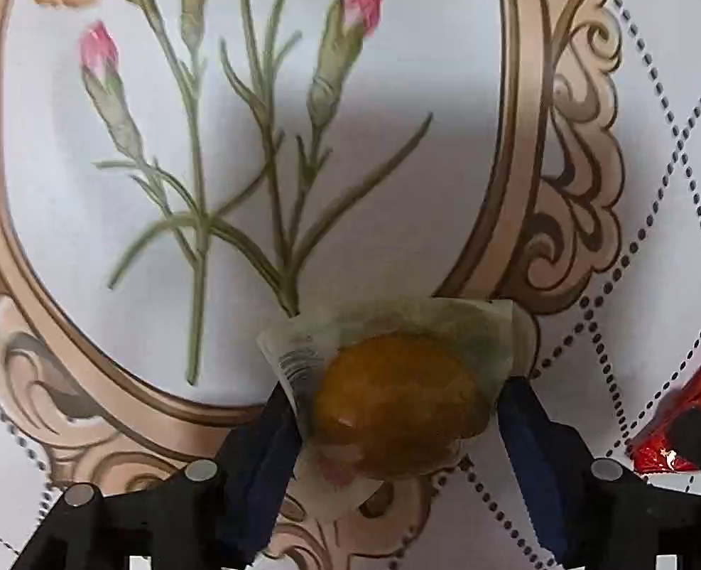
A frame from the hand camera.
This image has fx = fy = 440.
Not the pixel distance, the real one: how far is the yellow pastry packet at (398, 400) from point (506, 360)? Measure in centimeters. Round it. ~3 centimeters
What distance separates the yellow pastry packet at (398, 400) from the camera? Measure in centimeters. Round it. I'd estimate 9 centimeters.
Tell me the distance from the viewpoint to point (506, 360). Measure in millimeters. 101 millimeters.
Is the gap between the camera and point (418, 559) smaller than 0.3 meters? yes
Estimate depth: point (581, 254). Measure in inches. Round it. Close to 4 inches.
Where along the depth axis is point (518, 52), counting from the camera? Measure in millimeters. That's 89 millimeters.
